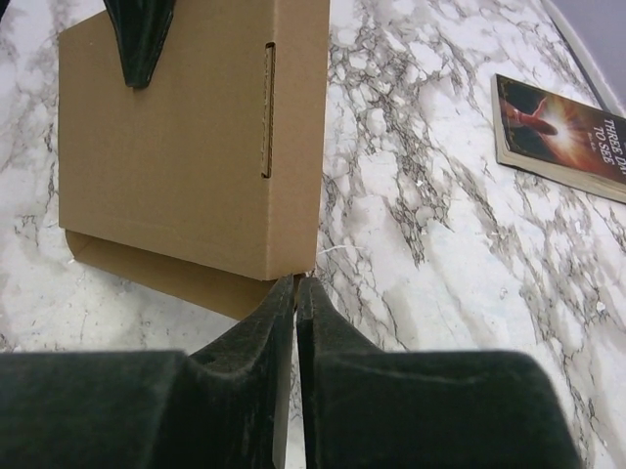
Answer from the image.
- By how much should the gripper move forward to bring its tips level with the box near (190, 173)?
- Around 5.5 centimeters
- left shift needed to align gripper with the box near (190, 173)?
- Yep
